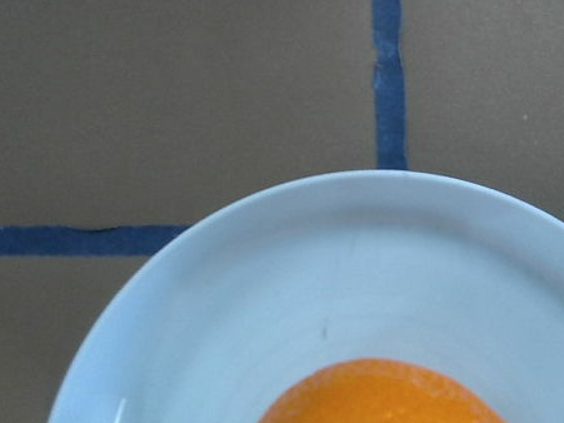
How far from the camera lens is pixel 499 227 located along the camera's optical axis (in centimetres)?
16.9

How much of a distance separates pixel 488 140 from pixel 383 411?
90mm

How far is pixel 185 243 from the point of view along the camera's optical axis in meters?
0.175

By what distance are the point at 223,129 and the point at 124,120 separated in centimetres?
3.3

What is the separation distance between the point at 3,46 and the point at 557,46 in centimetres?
18.6

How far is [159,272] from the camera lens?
0.176 metres

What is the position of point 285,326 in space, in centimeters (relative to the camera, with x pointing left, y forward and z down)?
(-0.1, 18.2, 3.5)

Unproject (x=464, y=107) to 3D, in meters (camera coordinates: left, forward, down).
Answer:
(-0.059, 0.181, -0.034)

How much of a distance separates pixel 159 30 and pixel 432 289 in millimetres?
123

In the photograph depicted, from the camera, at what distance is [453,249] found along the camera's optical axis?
6.84 inches

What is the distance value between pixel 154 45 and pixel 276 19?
4.2 centimetres

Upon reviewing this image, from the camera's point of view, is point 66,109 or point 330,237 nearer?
point 330,237

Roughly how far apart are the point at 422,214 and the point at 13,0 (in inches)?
6.20

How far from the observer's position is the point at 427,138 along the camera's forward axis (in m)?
0.182

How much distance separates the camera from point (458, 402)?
0.498 feet

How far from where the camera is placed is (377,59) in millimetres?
186

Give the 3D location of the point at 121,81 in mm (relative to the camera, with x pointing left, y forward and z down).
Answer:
(53, 196, -43)

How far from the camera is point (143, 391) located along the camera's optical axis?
0.181m

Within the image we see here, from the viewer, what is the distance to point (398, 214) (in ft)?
0.569
